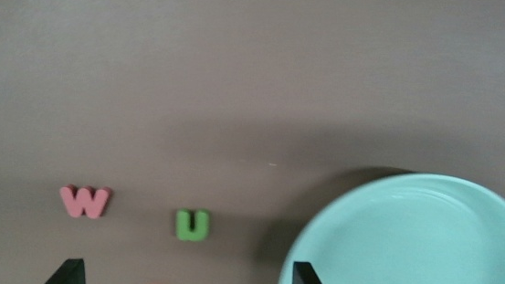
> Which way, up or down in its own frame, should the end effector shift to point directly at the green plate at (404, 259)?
For pointing at the green plate at (404, 259), the required vertical shift in the end effector's frame is down.
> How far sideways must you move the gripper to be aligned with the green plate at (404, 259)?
Roughly 16.3 cm to the right for the green plate at (404, 259).
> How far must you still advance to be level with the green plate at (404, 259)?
I'd say 10.9 cm.
